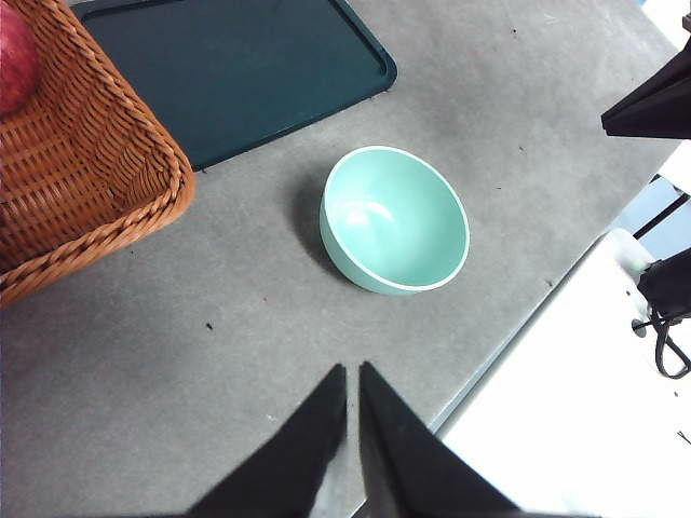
The point at (475, 438): less than 19 centimetres from camera? Answer yes or no.
No.
Is it the point at (336, 64) or the point at (528, 382) that's farther from the camera?
The point at (336, 64).
Guess how far the point at (149, 153) is from the lens. A rough figure will do. Don't use digits.
Thirty centimetres.
What depth does the camera see the point at (288, 193) at? A rough figure will do. Don't use digits.
Forty centimetres.
